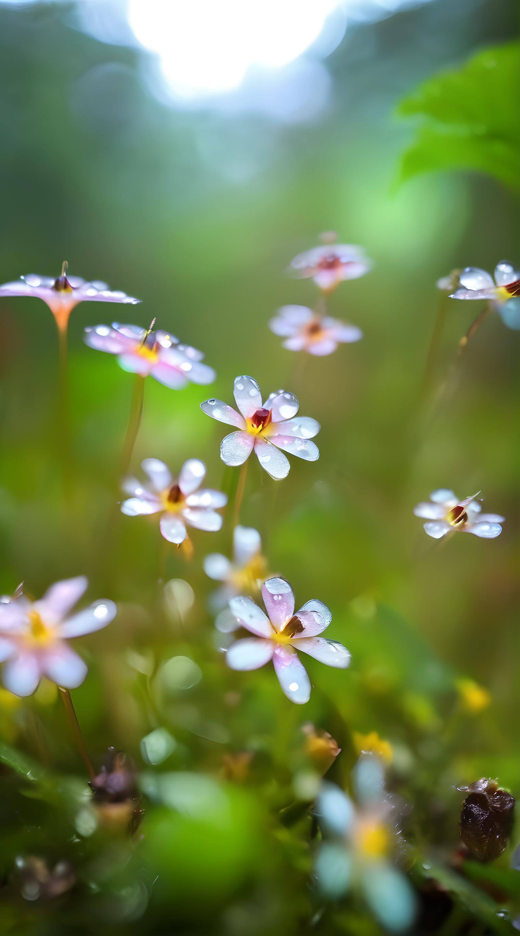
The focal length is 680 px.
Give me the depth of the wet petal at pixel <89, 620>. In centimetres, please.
~7 centimetres.
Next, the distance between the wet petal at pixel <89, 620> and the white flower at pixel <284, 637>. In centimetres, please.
~2 centimetres.
